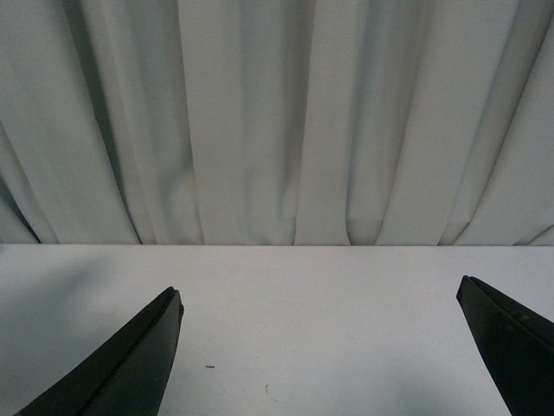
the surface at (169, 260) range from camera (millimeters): 527
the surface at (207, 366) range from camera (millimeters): 376
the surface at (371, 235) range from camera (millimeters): 544
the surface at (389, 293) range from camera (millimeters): 466
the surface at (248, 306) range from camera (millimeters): 449
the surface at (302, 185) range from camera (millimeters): 470
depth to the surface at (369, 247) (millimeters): 550
